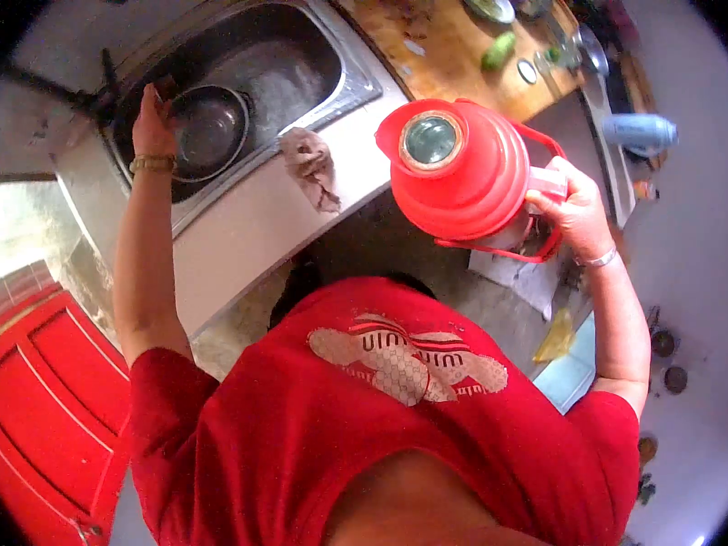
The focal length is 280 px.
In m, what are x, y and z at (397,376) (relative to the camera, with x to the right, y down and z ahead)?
(0.027, 0.082, 0.212)

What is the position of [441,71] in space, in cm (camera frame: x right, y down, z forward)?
(15.8, -42.3, 45.6)

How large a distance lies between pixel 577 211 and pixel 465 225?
0.401ft

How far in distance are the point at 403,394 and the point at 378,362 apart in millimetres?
38

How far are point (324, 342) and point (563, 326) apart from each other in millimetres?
2229

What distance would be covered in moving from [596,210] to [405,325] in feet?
0.78

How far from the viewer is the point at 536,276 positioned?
1.67 metres

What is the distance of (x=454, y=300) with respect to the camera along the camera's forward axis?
1527 mm

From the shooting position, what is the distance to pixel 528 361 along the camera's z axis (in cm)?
184.9

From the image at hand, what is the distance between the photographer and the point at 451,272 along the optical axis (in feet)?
4.77

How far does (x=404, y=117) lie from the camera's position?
20.0 cm

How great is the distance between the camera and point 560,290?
1.72 m

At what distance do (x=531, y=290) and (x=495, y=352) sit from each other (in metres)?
1.77

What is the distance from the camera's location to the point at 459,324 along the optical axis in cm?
28.6

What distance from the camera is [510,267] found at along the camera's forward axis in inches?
60.80

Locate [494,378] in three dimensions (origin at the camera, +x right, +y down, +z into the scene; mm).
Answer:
(117, 93, 217)

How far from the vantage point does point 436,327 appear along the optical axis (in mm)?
277
